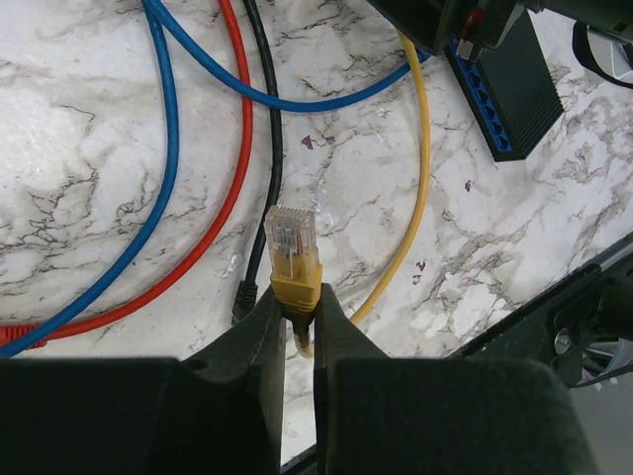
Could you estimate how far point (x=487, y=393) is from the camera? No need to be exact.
33 mm
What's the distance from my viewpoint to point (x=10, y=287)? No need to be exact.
183 mm
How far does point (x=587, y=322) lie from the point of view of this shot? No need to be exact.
436 mm
